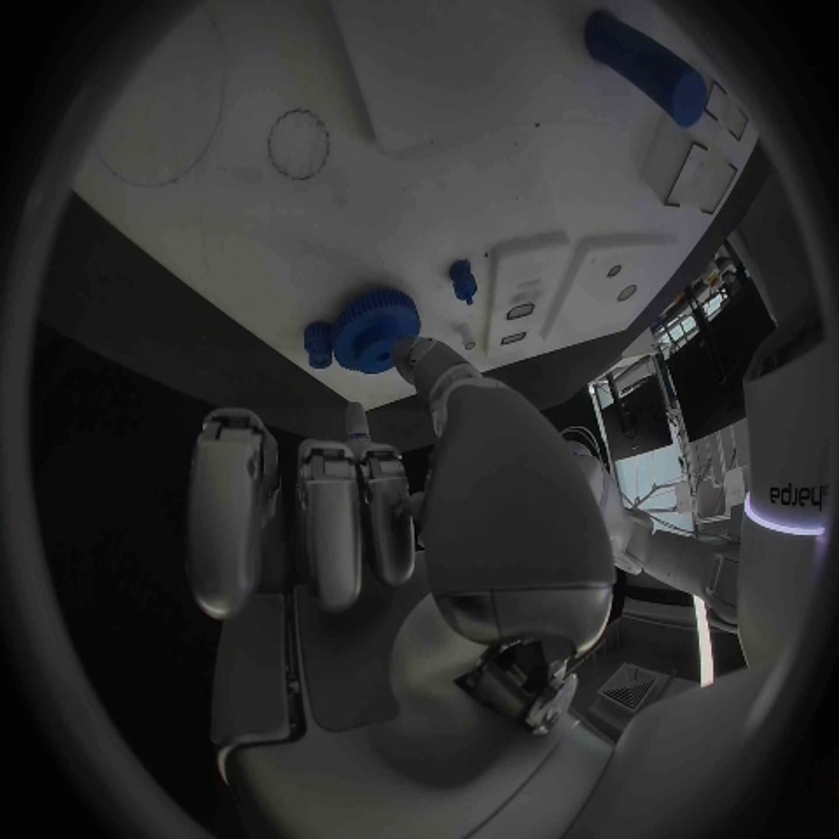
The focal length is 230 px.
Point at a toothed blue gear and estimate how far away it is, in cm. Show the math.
Position in the image: (366, 336)
Endpoints: (344, 367), (403, 293)
Span in pixels = √((403 − 344)² + (367 − 293)²) = 95 px
Physical span ≈ 5.9 cm
Depth = focal length × physical span ÷ span in pixels = 230 × 5.9 ÷ 95 = 14.3 cm
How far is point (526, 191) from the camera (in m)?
0.088
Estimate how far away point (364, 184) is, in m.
0.077
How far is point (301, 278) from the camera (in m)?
0.110
